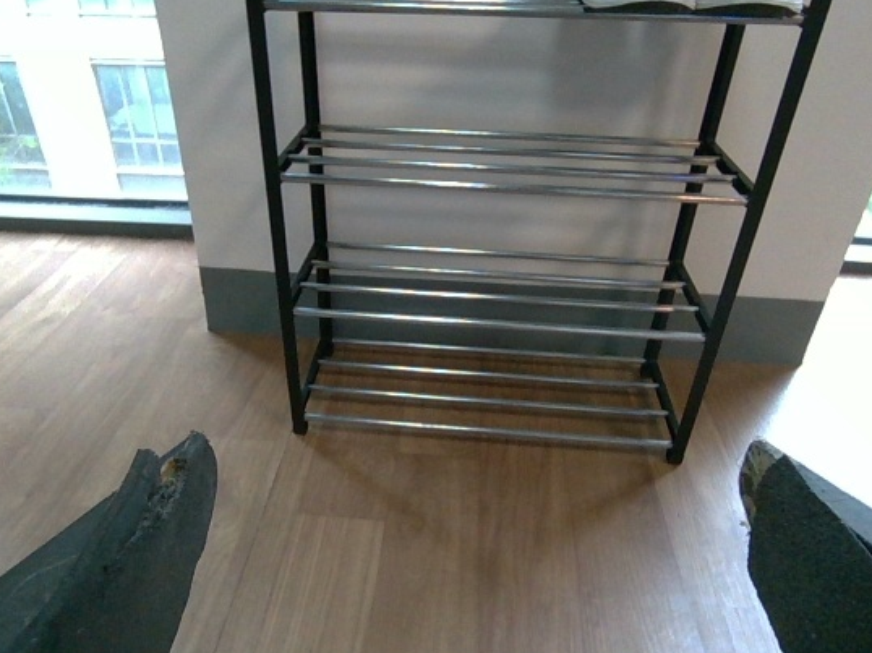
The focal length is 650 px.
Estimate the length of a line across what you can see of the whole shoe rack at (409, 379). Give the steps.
Physical size ~ 48.3 cm
Edges: (266, 192), (769, 192)
Size in the image = 769 - 266 = 503 px
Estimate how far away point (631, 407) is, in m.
0.91
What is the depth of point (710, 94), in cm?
76.7
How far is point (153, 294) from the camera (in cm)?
118.1
